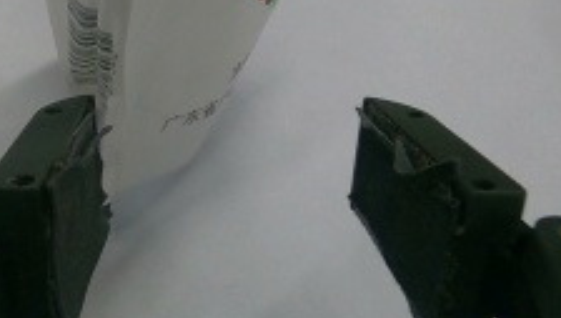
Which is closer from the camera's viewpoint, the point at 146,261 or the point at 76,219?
the point at 76,219

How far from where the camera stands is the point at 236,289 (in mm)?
133

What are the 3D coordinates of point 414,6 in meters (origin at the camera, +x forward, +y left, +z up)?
(0.232, -0.053, 0.062)

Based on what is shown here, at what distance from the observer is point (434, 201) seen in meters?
0.087

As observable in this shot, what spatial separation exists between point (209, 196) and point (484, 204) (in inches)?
3.16

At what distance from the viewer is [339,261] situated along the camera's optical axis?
0.486ft

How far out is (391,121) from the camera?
0.335 ft

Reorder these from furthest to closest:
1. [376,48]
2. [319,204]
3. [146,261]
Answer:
1. [376,48]
2. [319,204]
3. [146,261]

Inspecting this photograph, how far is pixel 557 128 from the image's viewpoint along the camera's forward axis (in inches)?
8.46

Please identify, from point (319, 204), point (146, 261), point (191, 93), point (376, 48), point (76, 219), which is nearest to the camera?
point (76, 219)

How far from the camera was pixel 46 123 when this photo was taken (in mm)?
86

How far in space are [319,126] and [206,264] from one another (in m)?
0.062

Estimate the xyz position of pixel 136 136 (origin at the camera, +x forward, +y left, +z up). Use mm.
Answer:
(102, 28, 4)

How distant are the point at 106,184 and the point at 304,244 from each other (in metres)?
0.057

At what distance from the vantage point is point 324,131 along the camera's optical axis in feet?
0.571

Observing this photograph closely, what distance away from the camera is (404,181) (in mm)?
95

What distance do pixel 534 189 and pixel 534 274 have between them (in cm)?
12.6

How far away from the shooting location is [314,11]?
8.20 inches

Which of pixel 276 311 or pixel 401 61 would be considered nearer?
pixel 276 311

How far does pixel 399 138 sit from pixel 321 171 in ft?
0.219

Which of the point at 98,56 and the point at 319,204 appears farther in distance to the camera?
the point at 319,204

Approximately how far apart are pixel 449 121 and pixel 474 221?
0.399 ft

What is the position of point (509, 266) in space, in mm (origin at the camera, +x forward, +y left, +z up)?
(83, -32, -15)
